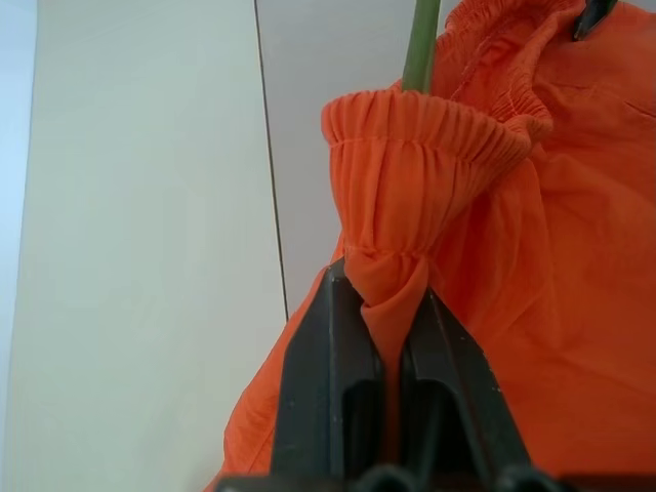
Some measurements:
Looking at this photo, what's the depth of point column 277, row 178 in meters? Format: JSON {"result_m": 0.359}
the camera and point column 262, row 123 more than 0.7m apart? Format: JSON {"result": false}
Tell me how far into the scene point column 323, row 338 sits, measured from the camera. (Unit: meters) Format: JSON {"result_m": 0.065}
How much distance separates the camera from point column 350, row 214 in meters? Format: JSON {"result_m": 0.068}
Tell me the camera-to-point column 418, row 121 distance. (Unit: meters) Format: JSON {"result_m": 0.064}
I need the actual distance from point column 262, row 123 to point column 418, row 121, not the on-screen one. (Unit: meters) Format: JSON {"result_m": 0.338}
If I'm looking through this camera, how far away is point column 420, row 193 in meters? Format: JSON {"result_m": 0.064}
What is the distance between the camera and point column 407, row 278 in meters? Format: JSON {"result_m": 0.065}
